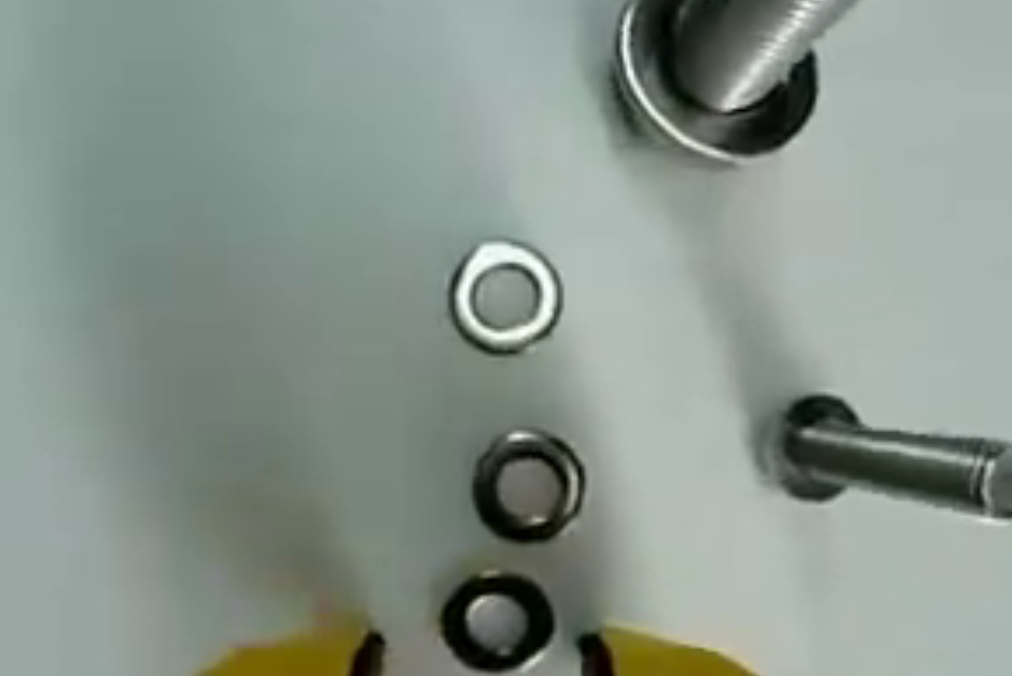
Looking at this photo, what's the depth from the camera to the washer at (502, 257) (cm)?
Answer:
12.9 centimeters, roughly.
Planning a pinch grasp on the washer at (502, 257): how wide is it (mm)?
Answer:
Around 19 millimeters across.
